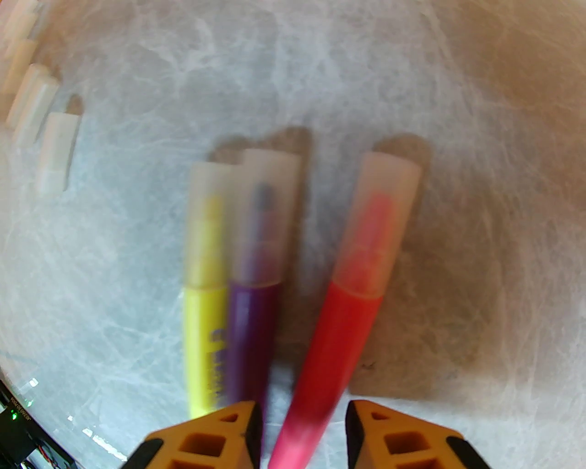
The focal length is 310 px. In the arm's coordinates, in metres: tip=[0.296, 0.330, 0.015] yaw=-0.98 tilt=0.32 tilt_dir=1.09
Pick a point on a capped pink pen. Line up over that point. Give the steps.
Capped pink pen: pixel (348, 320)
Going straight down, the gripper lands at: (302, 405)
Offset right in the picture: about 0.012 m
Offset up in the picture: about 0.033 m
Picture right, in the arm's axes = (cos(yaw), sin(yaw)) = (cos(-0.98), sin(-0.98)) = (0.557, -0.830)
Picture up, in the arm's axes = (-sin(yaw), cos(yaw)) = (0.830, 0.557)
Move = offset right * picture right + offset up * picture up = 0.012 * (0.557, -0.830) + 0.033 * (0.830, 0.557) = (0.034, 0.008) m
Goal = tip + move = (0.296, 0.330) + (0.034, 0.008) = (0.330, 0.338) m
Distance to move = sqrt(0.034^2 + 0.008^2) = 0.035 m
Lined up before the move (within 0.02 m)? 0.035 >= 0.02, so no
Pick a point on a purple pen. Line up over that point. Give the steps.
Purple pen: pixel (249, 339)
Going straight down, the gripper lands at: (302, 405)
Offset right in the picture: about -0.016 m
Offset up in the picture: about 0.024 m
Picture right, in the arm's axes = (cos(yaw), sin(yaw)) = (cos(-0.98), sin(-0.98)) = (0.557, -0.830)
Picture up, in the arm's axes = (-sin(yaw), cos(yaw)) = (0.830, 0.557)
Move = offset right * picture right + offset up * picture up = -0.016 * (0.557, -0.830) + 0.024 * (0.830, 0.557) = (0.011, 0.027) m
Goal = tip + move = (0.296, 0.330) + (0.011, 0.027) = (0.307, 0.357) m
Distance to move = sqrt(0.011^2 + 0.027^2) = 0.029 m
Lined up before the move (within 0.02 m)? 0.029 >= 0.02, so no
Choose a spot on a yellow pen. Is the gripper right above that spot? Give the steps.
Yellow pen: pixel (203, 343)
Going straight down, the gripper lands at: (302, 405)
Offset right in the picture: about -0.031 m
Offset up in the picture: about 0.021 m
Picture right, in the arm's axes = (cos(yaw), sin(yaw)) = (cos(-0.98), sin(-0.98)) = (0.557, -0.830)
Picture up, in the arm's axes = (-sin(yaw), cos(yaw)) = (0.830, 0.557)
Move = offset right * picture right + offset up * picture up = -0.031 * (0.557, -0.830) + 0.021 * (0.830, 0.557) = (0.000, 0.037) m
Goal = tip + move = (0.296, 0.330) + (0.000, 0.037) = (0.296, 0.367) m
Distance to move = sqrt(0.000^2 + 0.037^2) = 0.037 m
Lined up (within 0.02 m)? 0.037 >= 0.02, so no
